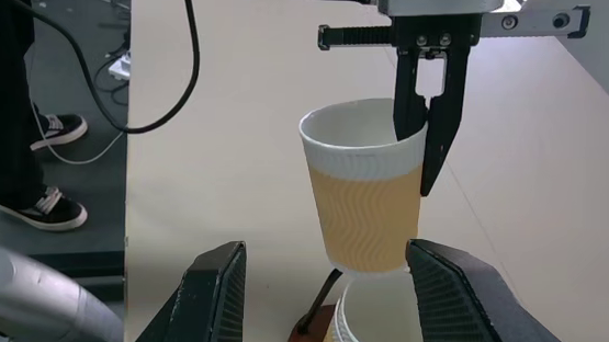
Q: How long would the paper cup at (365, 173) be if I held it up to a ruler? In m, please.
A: 0.103 m end to end.
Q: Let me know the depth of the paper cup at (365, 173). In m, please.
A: About 0.217 m.
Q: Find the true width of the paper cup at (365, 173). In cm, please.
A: Around 5.8 cm across.
